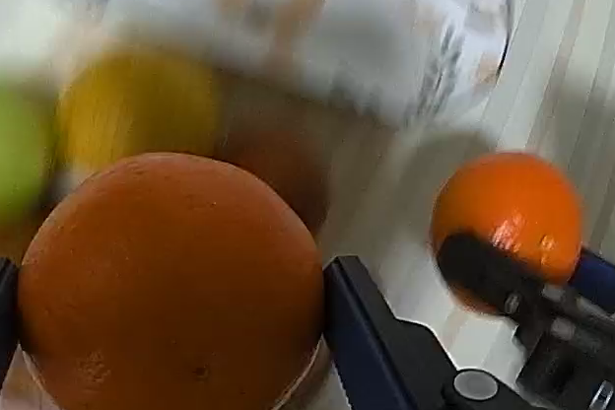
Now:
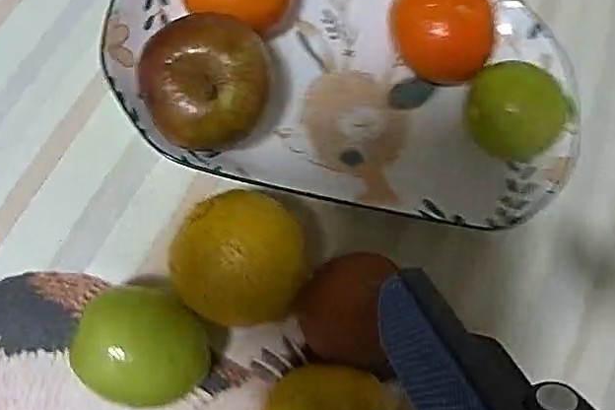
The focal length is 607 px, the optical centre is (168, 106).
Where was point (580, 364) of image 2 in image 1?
hidden
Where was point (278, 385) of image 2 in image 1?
hidden
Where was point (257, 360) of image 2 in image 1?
hidden
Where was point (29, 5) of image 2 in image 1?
out of view
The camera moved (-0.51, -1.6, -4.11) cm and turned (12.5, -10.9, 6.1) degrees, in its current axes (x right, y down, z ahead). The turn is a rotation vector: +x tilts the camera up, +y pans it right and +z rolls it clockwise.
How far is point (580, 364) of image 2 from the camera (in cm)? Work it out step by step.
Match in image 1: hidden, so can't triangulate
Estimated depth ~ 26.5 cm
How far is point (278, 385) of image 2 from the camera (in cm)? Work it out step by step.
Match in image 1: hidden, so can't triangulate
Estimated depth ~ 23.8 cm
